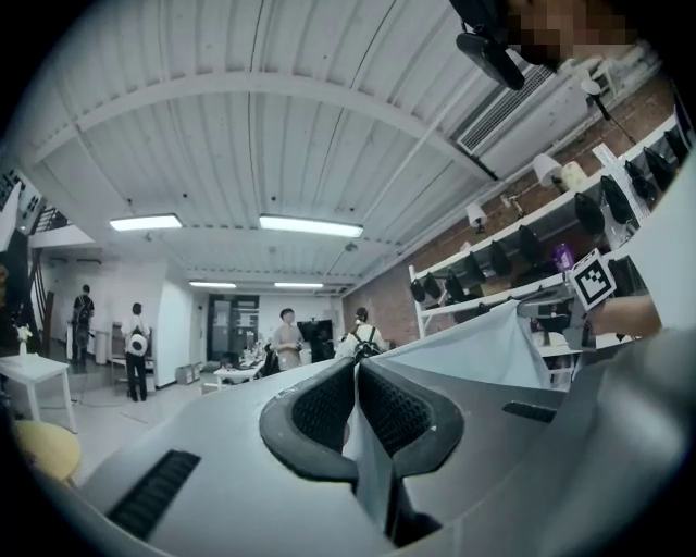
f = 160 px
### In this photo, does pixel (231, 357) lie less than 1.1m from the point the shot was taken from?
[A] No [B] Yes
A

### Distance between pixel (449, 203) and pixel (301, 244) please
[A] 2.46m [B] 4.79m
A

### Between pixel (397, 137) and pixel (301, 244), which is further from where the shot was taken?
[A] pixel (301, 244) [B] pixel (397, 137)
A

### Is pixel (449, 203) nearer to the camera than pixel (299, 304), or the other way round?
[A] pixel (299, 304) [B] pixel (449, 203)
B

